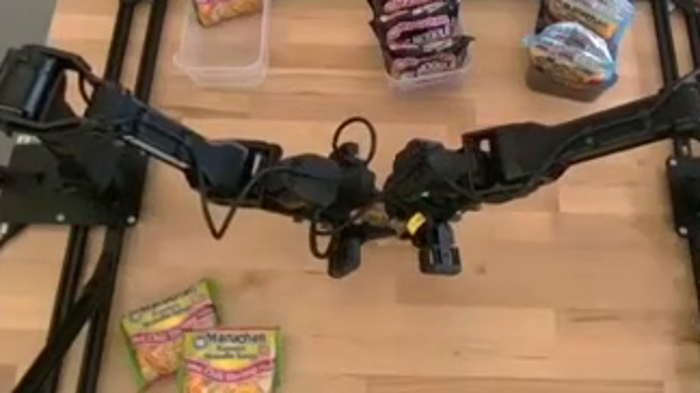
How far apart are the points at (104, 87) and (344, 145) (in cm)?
34.8
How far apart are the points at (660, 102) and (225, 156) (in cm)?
48.9
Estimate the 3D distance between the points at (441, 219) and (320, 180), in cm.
17.3
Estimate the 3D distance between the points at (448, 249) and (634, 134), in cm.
29.0
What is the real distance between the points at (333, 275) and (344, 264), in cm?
3.5
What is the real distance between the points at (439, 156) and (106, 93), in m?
0.357
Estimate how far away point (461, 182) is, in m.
0.791
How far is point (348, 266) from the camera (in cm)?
86.4
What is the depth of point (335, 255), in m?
0.880
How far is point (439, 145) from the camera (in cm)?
94.4
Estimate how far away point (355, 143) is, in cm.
96.0
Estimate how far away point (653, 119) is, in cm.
69.3
